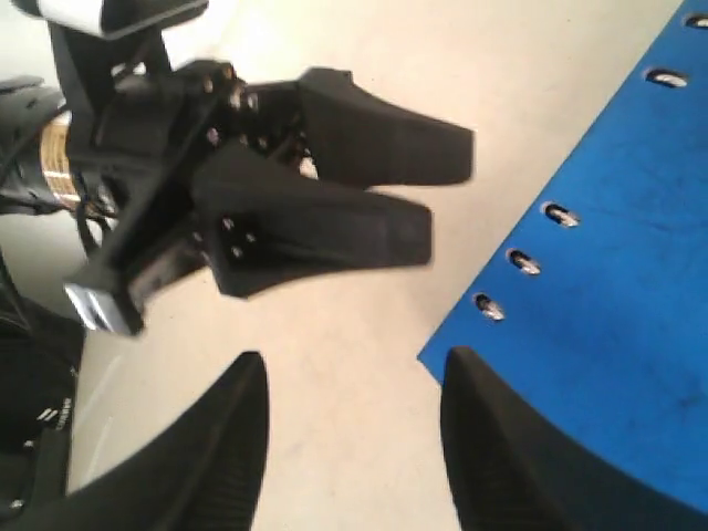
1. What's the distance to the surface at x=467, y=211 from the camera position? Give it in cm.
24.5
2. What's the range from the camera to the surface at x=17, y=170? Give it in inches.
8.6
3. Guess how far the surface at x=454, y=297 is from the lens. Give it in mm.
230
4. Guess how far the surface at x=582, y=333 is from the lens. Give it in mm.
160
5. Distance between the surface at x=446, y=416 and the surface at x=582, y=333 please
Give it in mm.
82
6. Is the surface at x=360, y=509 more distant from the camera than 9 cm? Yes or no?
Yes
